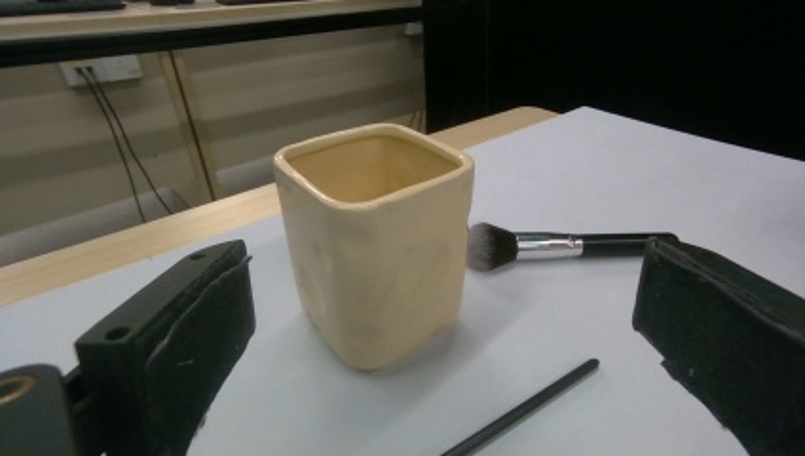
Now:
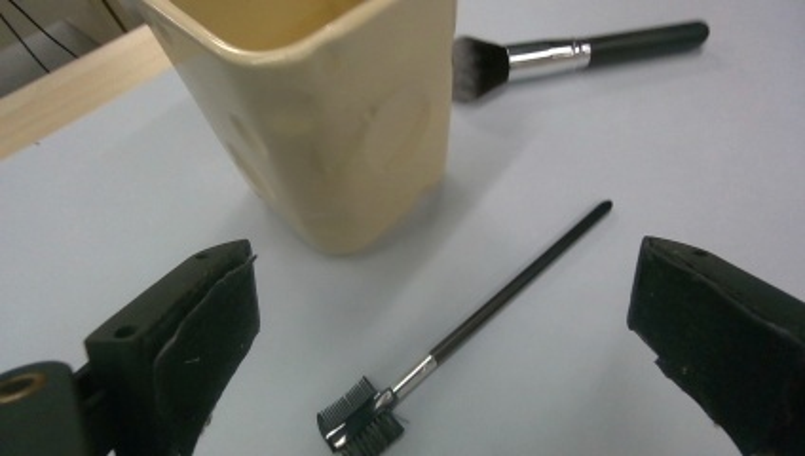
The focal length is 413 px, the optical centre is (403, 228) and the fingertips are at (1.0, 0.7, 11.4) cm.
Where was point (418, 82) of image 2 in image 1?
[441, 239]
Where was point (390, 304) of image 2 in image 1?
[399, 419]
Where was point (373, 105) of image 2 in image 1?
[409, 247]
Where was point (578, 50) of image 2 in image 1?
[573, 243]
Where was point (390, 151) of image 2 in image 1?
[416, 284]
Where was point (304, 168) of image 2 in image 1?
[354, 283]
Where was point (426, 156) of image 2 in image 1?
[443, 299]
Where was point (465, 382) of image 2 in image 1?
out of view
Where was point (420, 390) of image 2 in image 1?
out of view
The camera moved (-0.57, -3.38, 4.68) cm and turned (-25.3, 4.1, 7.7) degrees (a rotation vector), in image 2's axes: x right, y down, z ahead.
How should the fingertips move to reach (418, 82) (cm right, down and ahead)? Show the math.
Same point in image 1: (441, 239)
Lens distortion: small
Corrected for the turn = (441, 239) rotated by (25.3, -4.1, -7.7) degrees = (401, 43)
Parallax in y = 43 - 82 = -39 px
Pixels from centre = 43 - 228 = -185 px
Depth = (focal length * move down - pixels from centre * move ahead) / parallax = (413 * (-3.38) - (-185) * 4.68) / (-39) = (-1395.94 - (-865.8)) / (-39) = -530.14 / (-39) = 13.6 cm
Right of the camera = (x - centre x) * depth / focal length = (418 - 403) * 13.6 / 413 = 0.5 cm
Down from the camera = (y - centre y) * depth / focal length = (82 - 228) * 13.6 / 413 = -4.8 cm
Offset = (right, down, depth) - fingertips = (0.5, -4.8, 13.6) - (1.0, 0.7, 11.4) = (-0.5, -5.5, 2.2) cm
If I closed now, would that point be between the fingertips? no
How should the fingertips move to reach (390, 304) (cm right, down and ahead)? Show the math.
Same point in image 1: (399, 419)
Lens distortion: small
Corrected for the turn = (399, 419) rotated by (25.3, -4.1, -7.7) degrees = (382, 226)
Parallax in y = 226 - 304 = -78 px
Pixels from centre = 226 - 228 = -2 px
Depth = (focal length * move down - pixels from centre * move ahead) / parallax = (413 * (-3.38) - (-2) * 4.68) / (-78) = (-1395.94 - (-9.36)) / (-78) = -1386.58 / (-78) = 17.8 cm
Right of the camera = (x - centre x) * depth / focal length = (390 - 403) * 17.8 / 413 = -0.6 cm
Down from the camera = (y - centre y) * depth / focal length = (304 - 228) * 17.8 / 413 = 3.3 cm
Offset = (right, down, depth) - fingertips = (-0.6, 3.3, 17.8) - (1.0, 0.7, 11.4) = (-1.6, 2.6, 6.4) cm
If I closed now, would that point be between the fingertips? no
